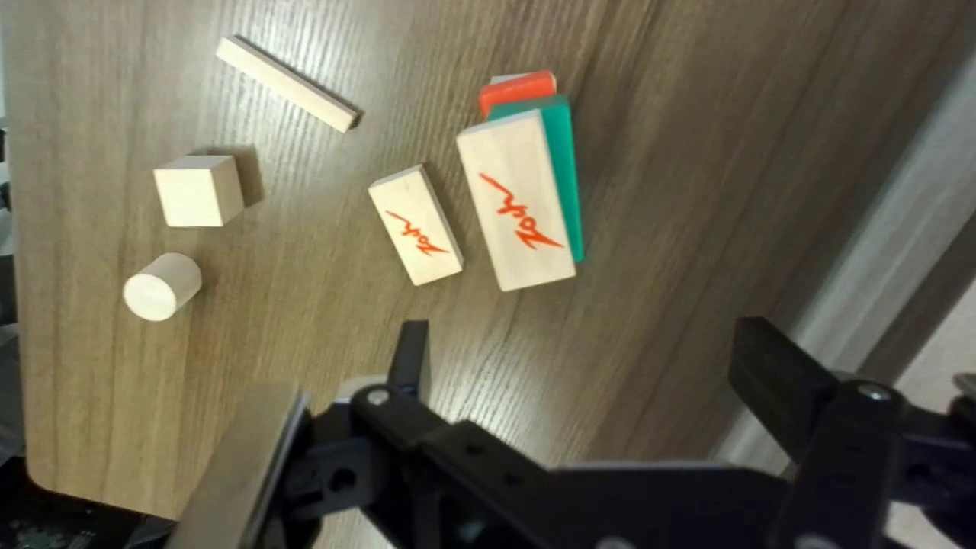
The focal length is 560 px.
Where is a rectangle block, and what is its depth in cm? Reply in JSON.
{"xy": [416, 225], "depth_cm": 29.2}
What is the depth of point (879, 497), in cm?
8.0
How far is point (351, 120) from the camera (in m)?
0.282
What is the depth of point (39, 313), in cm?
34.9
